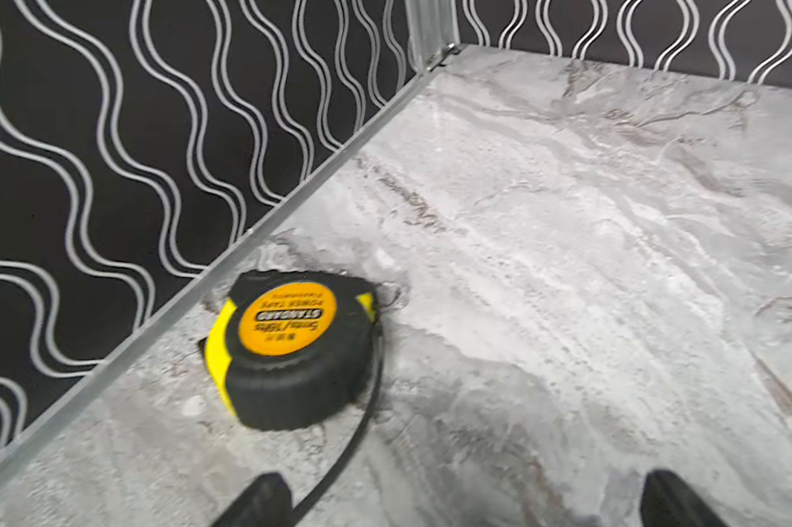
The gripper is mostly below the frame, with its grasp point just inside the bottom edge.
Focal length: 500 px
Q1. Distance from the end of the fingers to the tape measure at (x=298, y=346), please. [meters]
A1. Roughly 0.127 m.

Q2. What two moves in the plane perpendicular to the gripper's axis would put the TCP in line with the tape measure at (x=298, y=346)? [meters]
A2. 0.069 m left and 0.046 m down.

